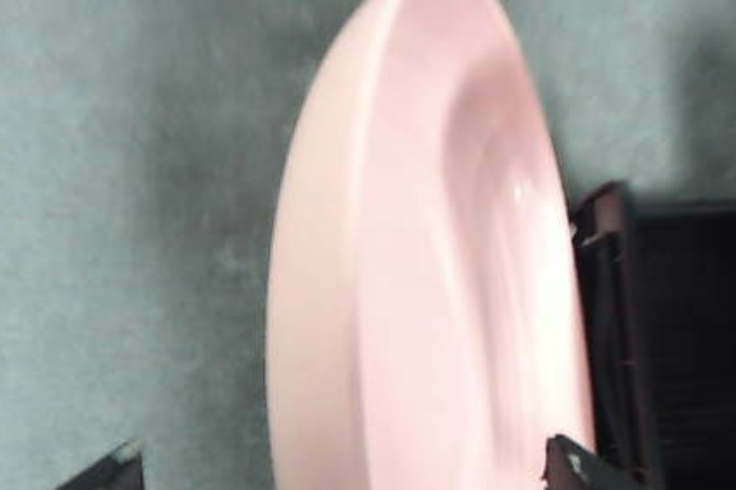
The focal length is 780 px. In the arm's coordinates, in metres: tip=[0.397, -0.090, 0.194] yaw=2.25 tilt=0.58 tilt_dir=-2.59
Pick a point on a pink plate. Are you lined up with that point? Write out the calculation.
Pink plate: pixel (425, 330)
Going straight down, the gripper lands at: (354, 463)
Error right in the picture ≈ 0.030 m
Error up in the picture ≈ 0.035 m
Picture right, in the arm's axes = (cos(yaw), sin(yaw)) = (cos(2.25), sin(2.25)) = (-0.628, 0.778)
Picture up, in the arm's axes = (-sin(yaw), cos(yaw)) = (-0.778, -0.628)
Move = error right × picture right + error up × picture up = 0.030 × (-0.628, 0.778) + 0.035 × (-0.778, -0.628) = (-0.046, 0.001) m
Goal = tip + move = (0.397, -0.090) + (-0.046, 0.001) = (0.351, -0.089) m
Length of the move = √((-0.046)² + 0.001²) = 0.046 m
Lined up (within 0.02 m)? 0.046 ≥ 0.02, so no
